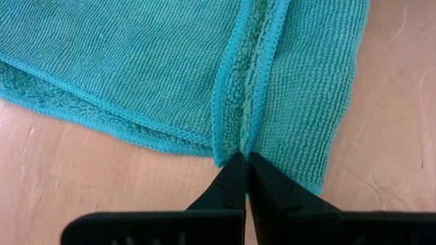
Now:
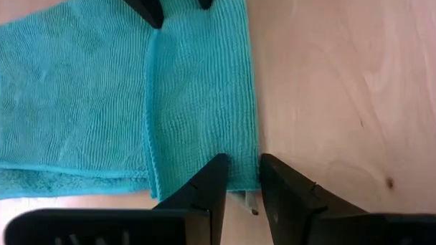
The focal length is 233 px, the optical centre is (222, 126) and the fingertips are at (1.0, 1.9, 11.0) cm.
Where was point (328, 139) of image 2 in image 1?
[386, 166]
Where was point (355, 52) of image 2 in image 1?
out of view
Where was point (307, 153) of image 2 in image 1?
[360, 171]
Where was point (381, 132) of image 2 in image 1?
out of view
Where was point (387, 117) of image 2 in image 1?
out of view
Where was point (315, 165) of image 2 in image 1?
[364, 185]
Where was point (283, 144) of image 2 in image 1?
[341, 153]
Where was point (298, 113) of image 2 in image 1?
[365, 130]
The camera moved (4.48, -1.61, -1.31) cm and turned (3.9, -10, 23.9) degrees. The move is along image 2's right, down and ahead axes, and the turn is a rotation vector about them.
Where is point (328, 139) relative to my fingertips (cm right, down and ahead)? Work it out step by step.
Match in image 1: (386, 166)
Lens distortion: small
Without the rotation = (386, 166) rotated by (-3.9, 10, -23.9) degrees = (462, 99)
Shift in x = 462 - 328 = 134 px
Pixels from centre = 462 - 222 = 240 px
Depth = (focal length × move right - pixels from centre × move ahead) / shift = (233 × 4.48 - 240 × (-1.31)) / 134 = (1043.84 - (-314.4)) / 134 = 1358.24 / 134 = 10.1 cm
Right of the camera = (x - centre x) × depth / focal length = (328 - 222) × 10.1 / 233 = 4.6 cm
Down from the camera = (y - centre y) × depth / focal length = (139 - 126) × 10.1 / 233 = 0.6 cm
From the fingertips = (right, down, depth) - fingertips = (4.6, 0.6, 10.1) - (1.0, 1.9, 11.0) = (3.6, -1.3, -0.9) cm
Between the fingers? maybe
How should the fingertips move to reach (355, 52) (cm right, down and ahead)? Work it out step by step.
Match in image 1: out of view, so can't triangulate
Depth by eye ≈ 10.1 cm
Right of the camera = (x - centre x) × depth / focal length = (355 - 222) × 10.1 / 233 = 5.8 cm
Down from the camera = (y - centre y) × depth / focal length = (52 - 126) × 10.1 / 233 = -3.2 cm
From the fingertips = (right, down, depth) - fingertips = (5.8, -3.2, 10.1) - (1.0, 1.9, 11.0) = (4.8, -5.1, -0.9) cm
Between the fingers? no
